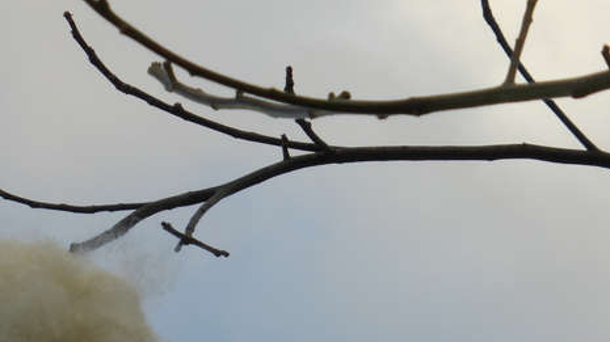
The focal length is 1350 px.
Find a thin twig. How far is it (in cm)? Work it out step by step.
Pixel: (165, 105)
Opposite edges: (63, 16), (310, 150)
Size in the image = √((310 − 63)² + (150 − 16)²) = 281 px
Actual size ≈ 11.9 cm
Depth = focal length × actual size ÷ size in the image = 1350 × 11.9 ÷ 281 = 57.2 cm
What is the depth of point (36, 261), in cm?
52.7
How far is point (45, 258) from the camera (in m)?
0.529
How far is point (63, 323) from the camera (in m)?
0.516
